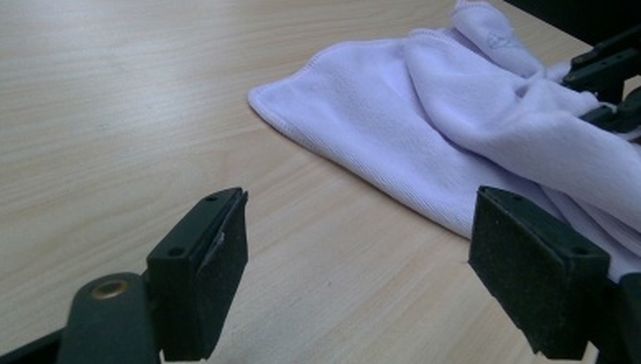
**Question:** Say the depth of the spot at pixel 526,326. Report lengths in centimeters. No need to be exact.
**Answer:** Approx. 8 centimeters.

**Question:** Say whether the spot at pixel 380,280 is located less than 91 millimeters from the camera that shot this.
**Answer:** Nope.

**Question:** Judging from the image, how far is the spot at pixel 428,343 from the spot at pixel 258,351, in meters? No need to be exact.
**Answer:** Approx. 0.07 meters.

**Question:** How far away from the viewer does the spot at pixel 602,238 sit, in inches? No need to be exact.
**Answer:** Approx. 8 inches.

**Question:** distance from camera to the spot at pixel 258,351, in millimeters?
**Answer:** Approx. 137 millimeters.

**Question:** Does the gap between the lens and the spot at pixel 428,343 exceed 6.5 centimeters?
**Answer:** Yep.

